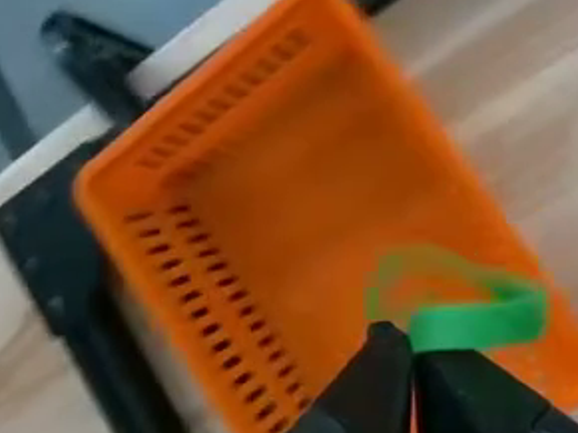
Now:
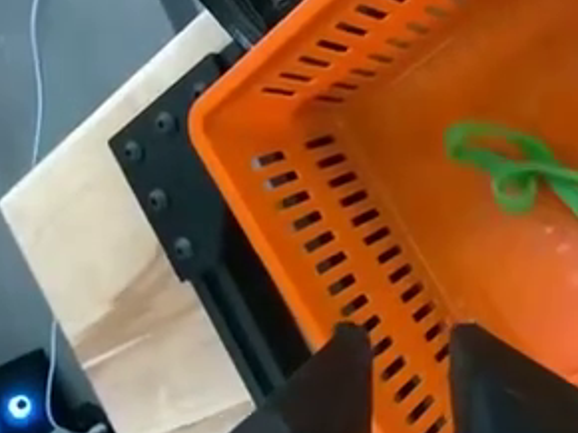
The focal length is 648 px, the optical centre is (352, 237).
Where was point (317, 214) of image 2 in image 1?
[179, 262]
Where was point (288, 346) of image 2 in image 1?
[151, 390]
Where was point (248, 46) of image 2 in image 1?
[124, 128]
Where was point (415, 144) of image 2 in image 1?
[255, 210]
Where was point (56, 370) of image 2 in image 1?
out of view
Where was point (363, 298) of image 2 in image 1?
[218, 327]
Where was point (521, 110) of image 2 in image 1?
[333, 180]
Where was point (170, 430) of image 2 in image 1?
out of view
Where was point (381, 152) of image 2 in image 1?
[229, 218]
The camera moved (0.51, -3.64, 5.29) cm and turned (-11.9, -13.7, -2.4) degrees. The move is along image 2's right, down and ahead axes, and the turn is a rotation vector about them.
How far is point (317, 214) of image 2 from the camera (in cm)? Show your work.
In image 1: (179, 262)
Lens distortion: small
Without the rotation = (179, 262) rotated by (11.9, 13.7, 2.4) degrees = (339, 123)
Shift in y = 123 - 214 = -91 px
Pixels from centre = 123 - 237 = -114 px
Depth = (focal length · move down - pixels from centre · move ahead) / shift = (648 · (-3.64) - (-114) · 5.29) / (-91) = (-2358.72 - (-603.06)) / (-91) = -1755.66 / (-91) = 19.3 cm
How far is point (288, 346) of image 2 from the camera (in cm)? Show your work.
In image 1: (151, 390)
Lens distortion: small
Without the rotation = (151, 390) rotated by (11.9, 13.7, 2.4) degrees = (312, 244)
Shift in y = 244 - 346 = -102 px
Pixels from centre = 244 - 237 = 7 px
Depth = (focal length · move down - pixels from centre · move ahead) / shift = (648 · (-3.64) - 7 · 5.29) / (-102) = (-2358.72 - 37.03) / (-102) = -2395.75 / (-102) = 23.5 cm
